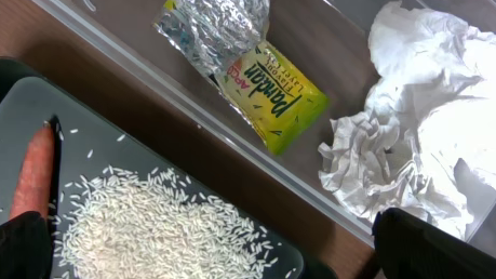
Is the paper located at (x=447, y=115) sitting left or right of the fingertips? Right, that's it.
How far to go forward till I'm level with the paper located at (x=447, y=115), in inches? That'd be 4.4 inches.
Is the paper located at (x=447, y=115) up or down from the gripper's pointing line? Shift down.
